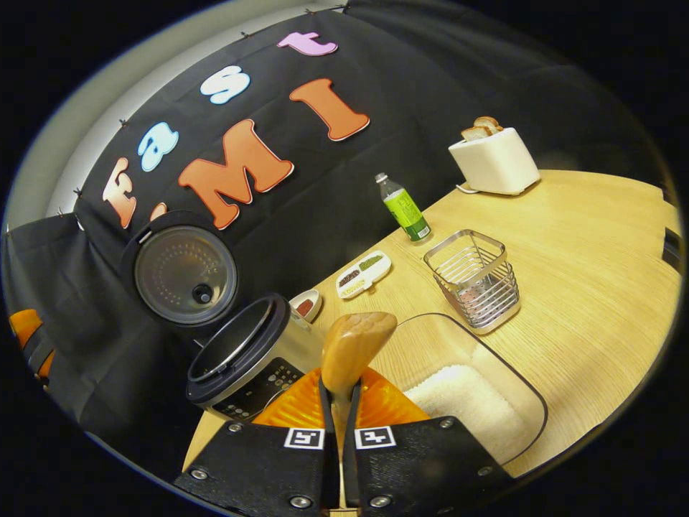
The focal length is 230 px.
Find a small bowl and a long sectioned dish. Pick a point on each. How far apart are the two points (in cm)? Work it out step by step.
Small bowl: pixel (307, 305), depth ≈ 62.9 cm
Long sectioned dish: pixel (364, 273), depth ≈ 59.2 cm
Difference in the image plane ≈ 18.5 cm
Depth difference = 62.9 - 59.2 = 3.7 cm
Total distance = √(difference in the image plane² + depth difference²) = √(18.5² + 3.7²) = 18.9 cm
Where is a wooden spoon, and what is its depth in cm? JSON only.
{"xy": [353, 347], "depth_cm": 9.7}
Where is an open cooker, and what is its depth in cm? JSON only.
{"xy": [249, 358], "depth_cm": 20.4}
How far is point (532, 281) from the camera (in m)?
0.219
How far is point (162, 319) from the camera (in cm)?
32.1
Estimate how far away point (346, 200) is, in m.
0.699
